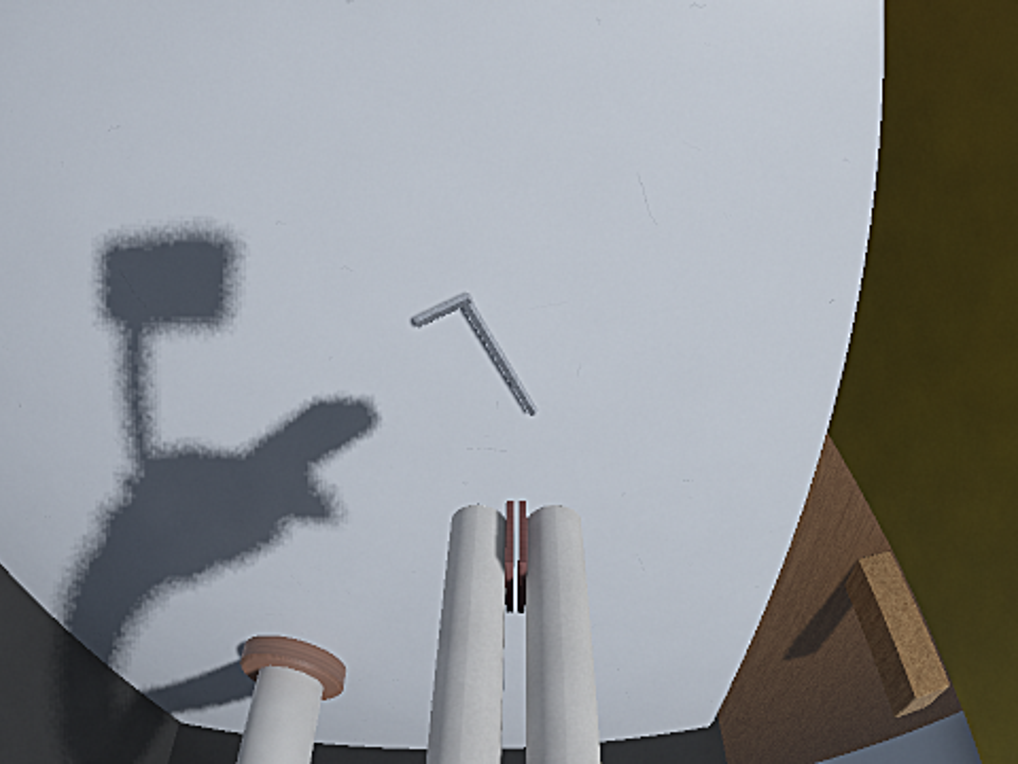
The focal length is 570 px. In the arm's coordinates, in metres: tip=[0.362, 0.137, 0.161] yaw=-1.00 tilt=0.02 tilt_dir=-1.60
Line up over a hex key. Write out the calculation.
Hex key: at (486, 338)
Spot straight below the gripper: (511, 300)
Gap right in the picture ≈ -0.011 m
Gap up in the picture ≈ -0.015 m
Picture right, in the arm's axes = (cos(yaw), sin(yaw)) = (cos(-1.00), sin(-1.00)) = (0.540, -0.841)
Picture up, in the arm's axes = (-sin(yaw), cos(yaw)) = (0.841, 0.540)
Move = gap right × picture right + gap up × picture up = -0.011 × (0.540, -0.841) + (-0.015) × (0.841, 0.540) = (-0.019, 0.001) m
Target = tip + move = (0.362, 0.137) + (-0.019, 0.001) = (0.343, 0.138) m
Length of the move = √((-0.019)² + 0.001²) = 0.019 m
Lined up to begin with (within 0.02 m)? 0.019 < 0.02, so yes
